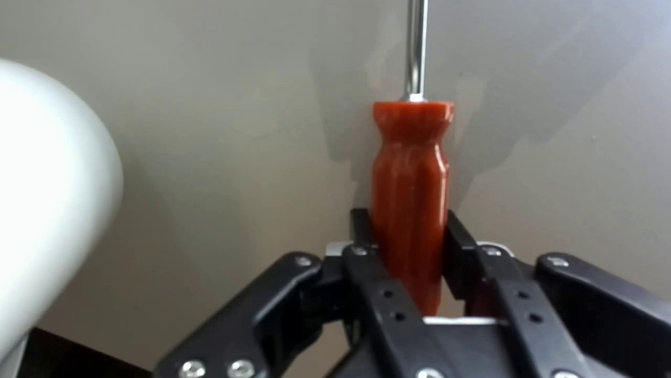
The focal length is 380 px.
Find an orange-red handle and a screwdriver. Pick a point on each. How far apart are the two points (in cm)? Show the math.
Orange-red handle: pixel (410, 194), depth ≈ 14.0 cm
Screwdriver: pixel (413, 149), depth ≈ 13.9 cm
Offset in the image plane ≈ 1.6 cm
Depth offset = 14.0 - 13.9 = 0.1 cm
Straight-line distance = sqrt(offset in the image plane^2 + depth offset^2) = sqrt(1.6^2 + 0.1^2) = 1.6 cm
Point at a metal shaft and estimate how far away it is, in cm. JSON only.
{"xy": [415, 50], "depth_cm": 14.7}
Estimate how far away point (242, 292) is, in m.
0.104
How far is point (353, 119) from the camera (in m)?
0.160
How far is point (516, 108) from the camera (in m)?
0.167
